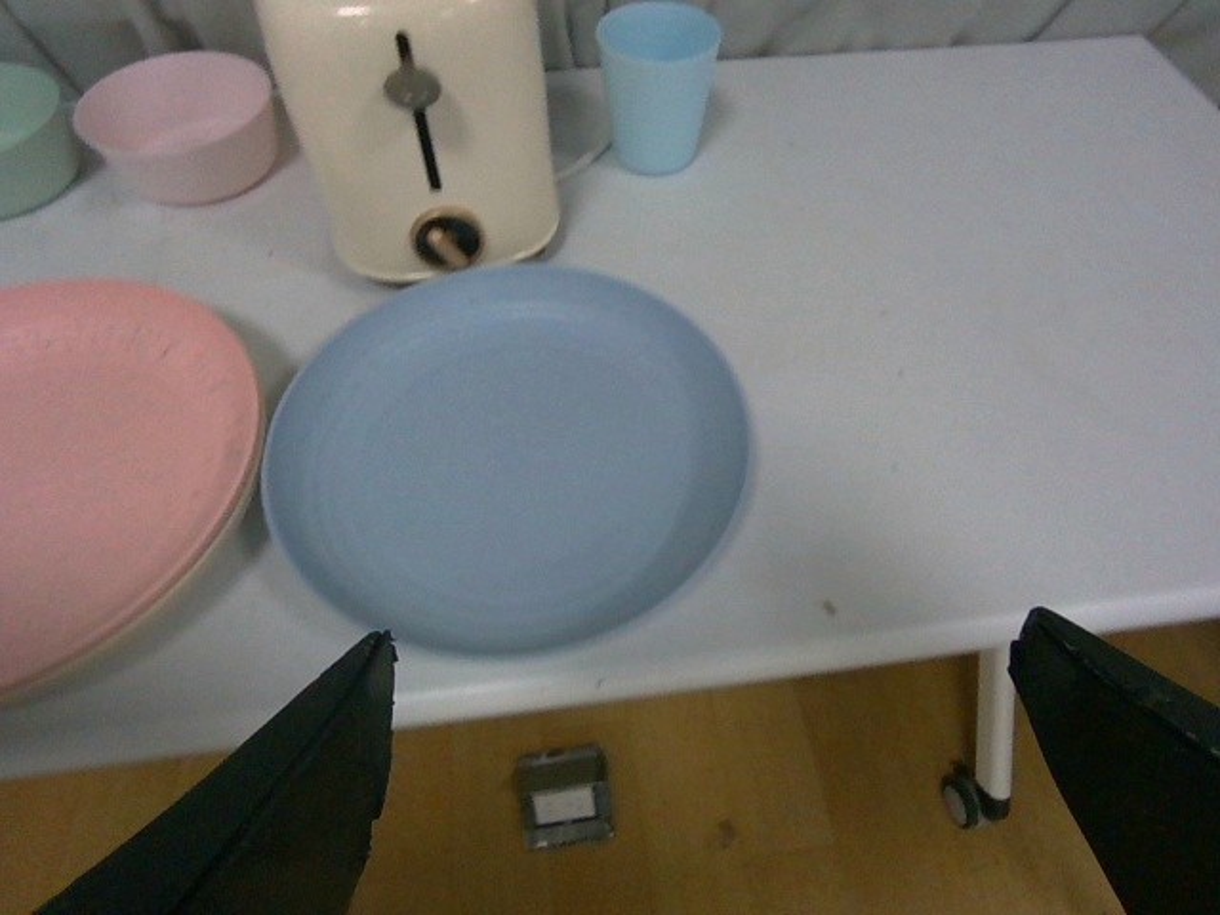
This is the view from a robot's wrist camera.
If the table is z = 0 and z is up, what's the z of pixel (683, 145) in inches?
It's 0.8 in up.
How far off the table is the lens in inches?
The camera is at 12.2 in.
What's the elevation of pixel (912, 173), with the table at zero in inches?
Its height is 0.0 in.
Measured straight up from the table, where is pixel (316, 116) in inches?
It's 4.4 in up.
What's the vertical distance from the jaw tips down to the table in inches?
I'd estimate 8.4 in.
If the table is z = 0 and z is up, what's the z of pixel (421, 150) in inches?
Its height is 3.9 in.
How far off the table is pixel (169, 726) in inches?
Its height is 0.0 in.
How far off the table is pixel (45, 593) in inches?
Its height is 0.6 in.
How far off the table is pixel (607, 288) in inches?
It's 1.1 in up.
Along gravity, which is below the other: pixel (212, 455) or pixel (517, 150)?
It's pixel (212, 455).
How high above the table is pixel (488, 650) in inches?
Its height is 0.7 in.
